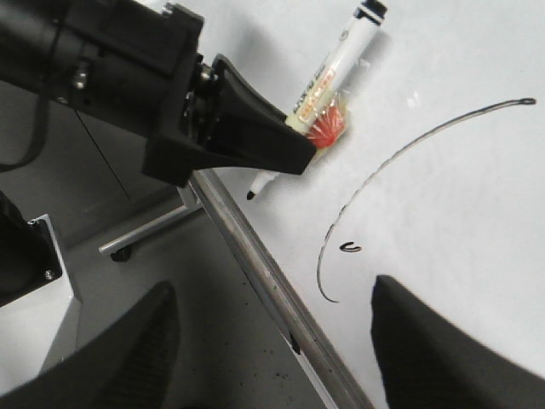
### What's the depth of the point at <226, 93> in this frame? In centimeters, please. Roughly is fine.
22 cm.

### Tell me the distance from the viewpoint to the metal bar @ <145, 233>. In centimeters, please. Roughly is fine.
135 cm.

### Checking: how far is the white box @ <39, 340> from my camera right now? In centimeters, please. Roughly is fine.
39 cm.

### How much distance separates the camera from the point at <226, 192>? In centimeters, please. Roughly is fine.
35 cm.

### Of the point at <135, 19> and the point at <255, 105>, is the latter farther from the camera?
Yes.

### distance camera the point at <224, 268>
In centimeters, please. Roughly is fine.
123 cm.

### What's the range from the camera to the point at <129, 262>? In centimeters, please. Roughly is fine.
134 cm.

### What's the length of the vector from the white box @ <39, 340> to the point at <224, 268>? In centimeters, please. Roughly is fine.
84 cm.

